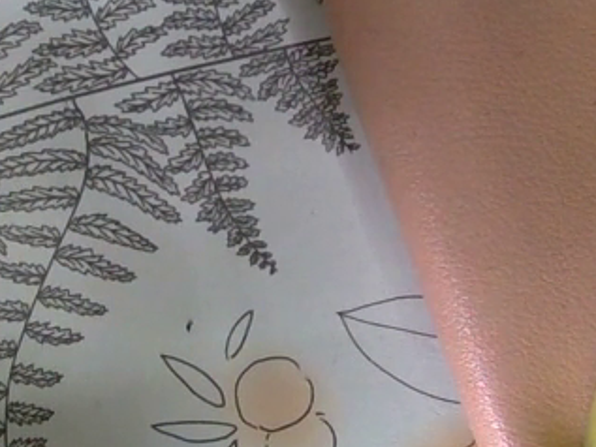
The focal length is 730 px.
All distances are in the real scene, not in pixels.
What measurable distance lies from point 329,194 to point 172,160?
0.071 ft

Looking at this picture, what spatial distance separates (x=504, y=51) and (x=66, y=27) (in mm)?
55

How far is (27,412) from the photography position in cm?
9.5

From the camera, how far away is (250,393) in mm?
100

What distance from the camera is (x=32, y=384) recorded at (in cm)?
9.4

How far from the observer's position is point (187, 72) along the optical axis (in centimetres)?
9.4

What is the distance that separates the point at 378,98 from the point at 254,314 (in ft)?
0.11

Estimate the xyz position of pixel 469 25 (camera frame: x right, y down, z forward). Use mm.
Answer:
(20, -24, 88)

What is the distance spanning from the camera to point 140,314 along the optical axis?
0.10m

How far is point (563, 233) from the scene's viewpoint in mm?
94

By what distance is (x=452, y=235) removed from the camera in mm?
92

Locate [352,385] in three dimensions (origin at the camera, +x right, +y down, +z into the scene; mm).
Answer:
(7, 22, 103)

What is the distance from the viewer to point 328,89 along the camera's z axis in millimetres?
98

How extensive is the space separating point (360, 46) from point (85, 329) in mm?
50

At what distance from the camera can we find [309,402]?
102 millimetres

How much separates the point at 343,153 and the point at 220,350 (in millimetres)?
31

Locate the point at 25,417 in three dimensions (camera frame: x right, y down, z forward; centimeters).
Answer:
(-3.5, 2.5, 9.5)

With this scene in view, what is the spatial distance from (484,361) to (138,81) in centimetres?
5.6
